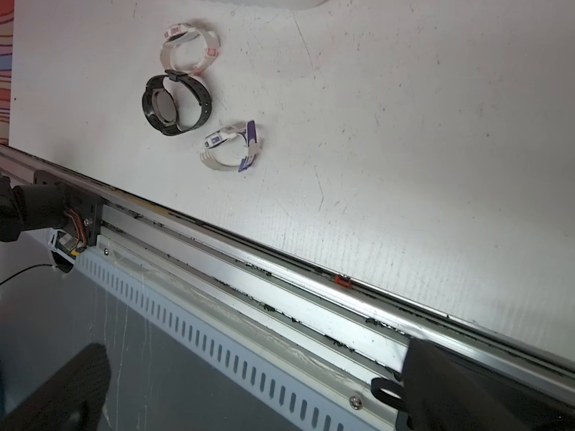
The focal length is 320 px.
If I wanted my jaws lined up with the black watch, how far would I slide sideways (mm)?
left 114
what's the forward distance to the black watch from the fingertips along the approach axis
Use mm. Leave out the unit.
273
